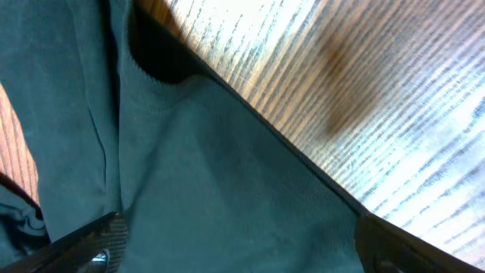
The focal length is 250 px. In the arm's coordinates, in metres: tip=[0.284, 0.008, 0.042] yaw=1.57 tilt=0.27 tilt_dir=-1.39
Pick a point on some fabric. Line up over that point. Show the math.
Fabric: pixel (154, 148)
Spot straight below the gripper: (265, 157)
Gap right in the picture: about -0.070 m
Gap up in the picture: about -0.004 m
Picture right, in the arm's axes = (cos(yaw), sin(yaw)) = (cos(1.57), sin(1.57)) = (0.001, 1.000)
Picture up, in the arm's axes = (-sin(yaw), cos(yaw)) = (-1.000, 0.001)
Move = gap right * picture right + gap up * picture up = -0.070 * (0.001, 1.000) + (-0.004) * (-1.000, 0.001) = (0.004, -0.070) m
Goal = tip + move = (0.284, 0.008) + (0.004, -0.070) = (0.288, -0.062) m
Distance to move = sqrt(0.004^2 + (-0.070)^2) = 0.070 m
Lined up already (within 0.02 m)? 0.070 >= 0.02, so no
